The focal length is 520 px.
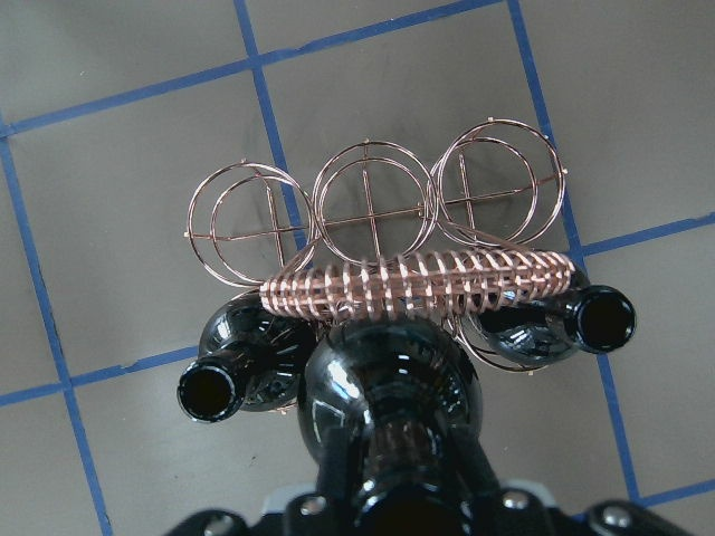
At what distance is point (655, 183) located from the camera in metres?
0.457

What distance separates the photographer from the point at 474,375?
210 millimetres

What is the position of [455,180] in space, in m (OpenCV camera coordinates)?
(0.081, -0.075, 0.459)

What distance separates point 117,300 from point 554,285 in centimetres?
42.4

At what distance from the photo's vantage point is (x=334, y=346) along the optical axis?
206 millimetres

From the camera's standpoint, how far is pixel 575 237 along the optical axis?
460mm

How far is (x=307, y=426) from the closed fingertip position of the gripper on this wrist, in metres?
0.054

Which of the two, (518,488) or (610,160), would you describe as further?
(610,160)

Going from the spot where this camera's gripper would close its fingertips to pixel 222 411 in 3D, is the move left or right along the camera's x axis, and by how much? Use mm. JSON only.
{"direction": "left", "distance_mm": 70}

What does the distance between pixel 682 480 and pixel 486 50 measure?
427 millimetres

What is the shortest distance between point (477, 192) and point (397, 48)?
146mm

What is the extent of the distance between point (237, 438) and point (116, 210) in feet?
0.768

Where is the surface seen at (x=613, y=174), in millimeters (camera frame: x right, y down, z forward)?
(221, -80, 457)

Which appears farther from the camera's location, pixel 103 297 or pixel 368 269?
pixel 103 297

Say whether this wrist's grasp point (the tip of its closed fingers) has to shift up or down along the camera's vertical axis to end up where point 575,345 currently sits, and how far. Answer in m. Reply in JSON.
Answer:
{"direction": "up", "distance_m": 0.025}

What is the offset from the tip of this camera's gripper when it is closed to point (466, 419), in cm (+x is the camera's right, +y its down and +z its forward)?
(2.8, -0.1, 3.5)

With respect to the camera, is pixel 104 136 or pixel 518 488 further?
pixel 104 136

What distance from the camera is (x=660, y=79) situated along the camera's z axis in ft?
1.485

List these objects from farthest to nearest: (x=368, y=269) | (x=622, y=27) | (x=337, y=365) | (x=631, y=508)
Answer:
(x=622, y=27) > (x=337, y=365) > (x=368, y=269) > (x=631, y=508)

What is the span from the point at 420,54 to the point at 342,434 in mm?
389

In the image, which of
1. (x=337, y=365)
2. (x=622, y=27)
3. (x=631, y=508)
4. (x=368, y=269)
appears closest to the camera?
(x=631, y=508)

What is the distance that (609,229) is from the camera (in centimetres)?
45.9

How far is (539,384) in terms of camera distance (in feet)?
1.528

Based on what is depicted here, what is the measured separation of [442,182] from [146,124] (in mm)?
270

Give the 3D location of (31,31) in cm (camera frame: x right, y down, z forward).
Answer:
(-29.9, -20.9, 46.0)

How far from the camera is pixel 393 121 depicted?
458 millimetres

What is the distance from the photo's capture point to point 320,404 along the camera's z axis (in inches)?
7.67
